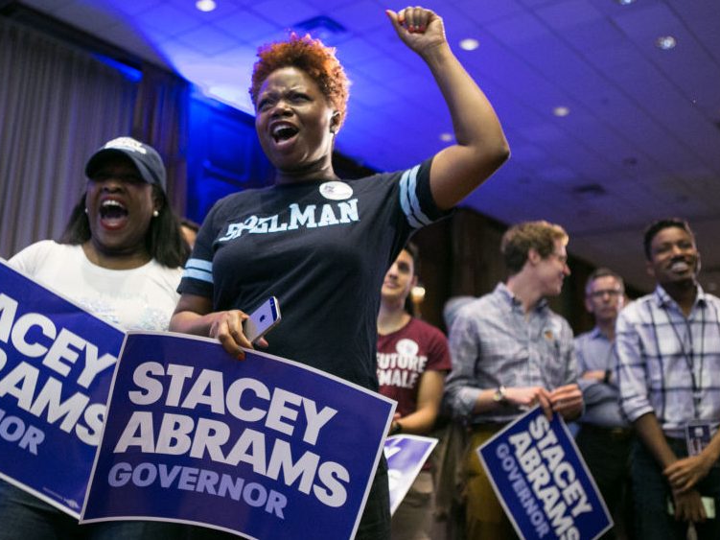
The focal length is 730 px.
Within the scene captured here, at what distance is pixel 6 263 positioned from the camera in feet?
4.77

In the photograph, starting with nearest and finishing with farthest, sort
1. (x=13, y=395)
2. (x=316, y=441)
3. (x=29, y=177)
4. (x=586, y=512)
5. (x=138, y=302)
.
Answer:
(x=316, y=441) < (x=13, y=395) < (x=138, y=302) < (x=586, y=512) < (x=29, y=177)

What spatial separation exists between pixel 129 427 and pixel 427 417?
176 cm

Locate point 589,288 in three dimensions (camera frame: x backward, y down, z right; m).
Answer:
(-4.59, 0.11, 1.41)

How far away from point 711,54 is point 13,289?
20.6 feet

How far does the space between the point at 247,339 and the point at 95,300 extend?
2.31 ft

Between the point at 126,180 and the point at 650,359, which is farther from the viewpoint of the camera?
the point at 650,359

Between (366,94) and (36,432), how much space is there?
6.17 metres

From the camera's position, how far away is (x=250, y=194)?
143cm

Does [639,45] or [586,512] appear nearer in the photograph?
[586,512]

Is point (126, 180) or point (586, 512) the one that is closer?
point (126, 180)

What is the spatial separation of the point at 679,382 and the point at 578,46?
164 inches

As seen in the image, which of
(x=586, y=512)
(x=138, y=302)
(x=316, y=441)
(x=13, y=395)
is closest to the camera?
(x=316, y=441)

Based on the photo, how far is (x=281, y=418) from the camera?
117 centimetres

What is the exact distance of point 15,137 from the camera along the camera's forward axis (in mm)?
5958

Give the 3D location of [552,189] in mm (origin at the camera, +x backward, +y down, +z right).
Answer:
(-9635, -1044, 2489)

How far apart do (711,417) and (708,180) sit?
23.8 ft

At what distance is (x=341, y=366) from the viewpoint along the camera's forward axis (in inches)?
47.3

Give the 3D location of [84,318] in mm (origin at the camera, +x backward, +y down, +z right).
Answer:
(-1451, 99, -557)

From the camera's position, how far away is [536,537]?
93.9 inches

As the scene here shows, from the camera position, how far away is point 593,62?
6.41m

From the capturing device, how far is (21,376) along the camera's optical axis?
1412mm

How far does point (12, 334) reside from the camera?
4.69 ft
